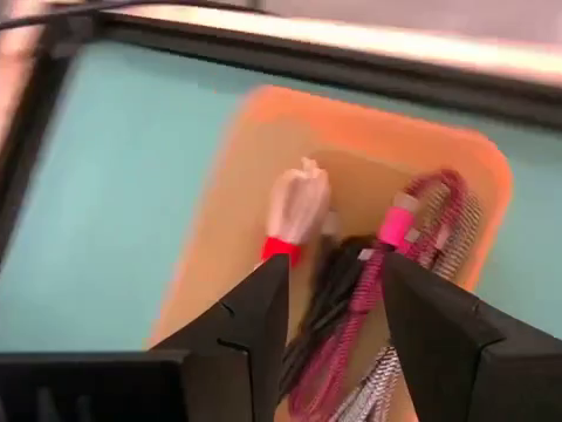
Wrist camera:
1. Pixel (226, 179) and pixel (293, 368): which of them is farther from the lens?
pixel (226, 179)
2. Pixel (440, 279) closer than pixel (376, 136)? Yes or no?
yes
3. From the camera, how far is pixel (417, 218)? In centimetres, please. No need to be exact. Just the number.
18
